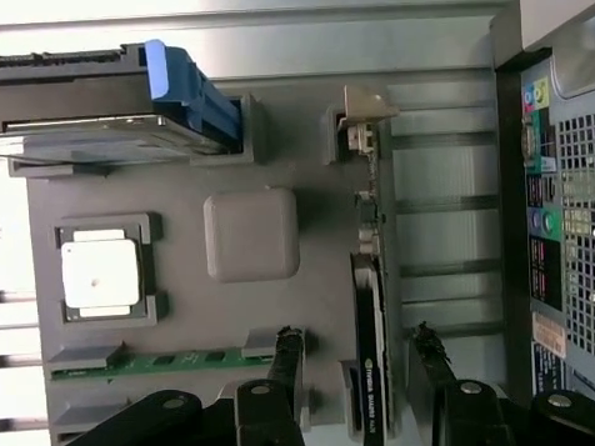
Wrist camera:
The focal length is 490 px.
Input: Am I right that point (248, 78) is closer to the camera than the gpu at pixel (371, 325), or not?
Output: no
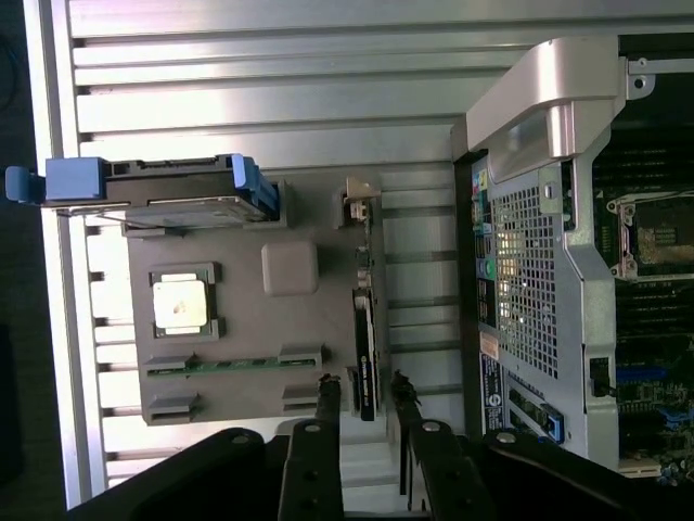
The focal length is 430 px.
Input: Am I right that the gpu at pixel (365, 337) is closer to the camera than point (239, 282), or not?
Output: yes
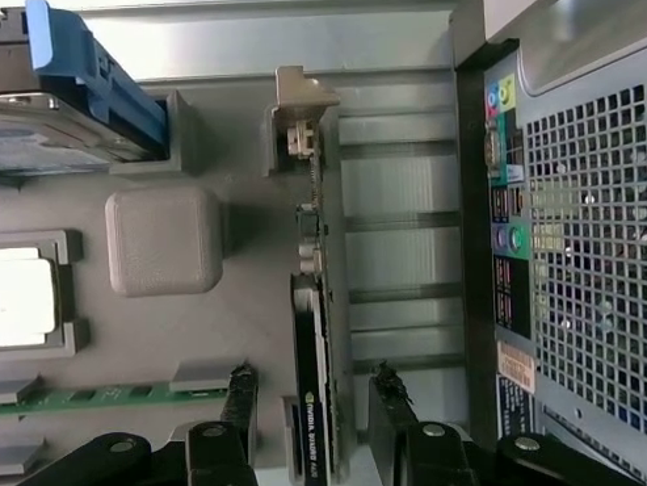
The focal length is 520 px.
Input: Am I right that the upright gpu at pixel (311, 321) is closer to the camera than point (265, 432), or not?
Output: yes
